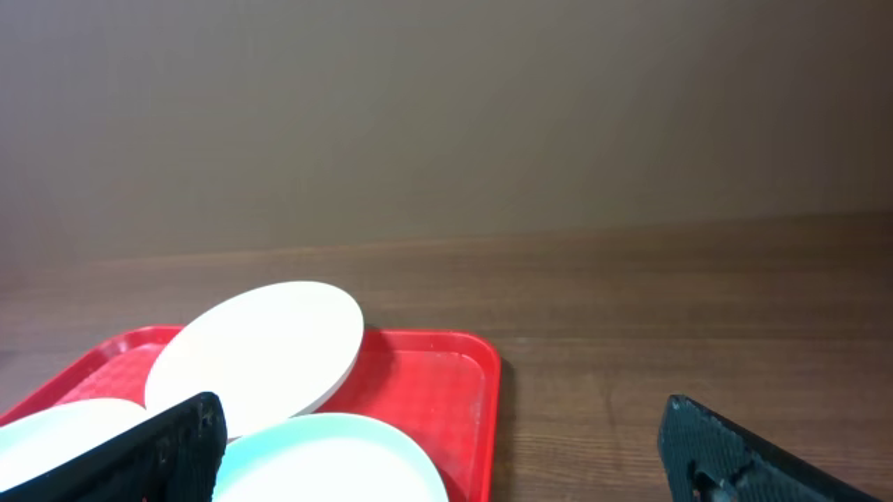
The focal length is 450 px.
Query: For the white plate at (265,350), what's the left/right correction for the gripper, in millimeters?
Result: Left by 169 millimeters
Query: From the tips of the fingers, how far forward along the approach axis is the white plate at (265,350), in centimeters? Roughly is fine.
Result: 28 centimeters
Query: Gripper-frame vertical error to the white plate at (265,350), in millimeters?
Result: Down by 193 millimeters
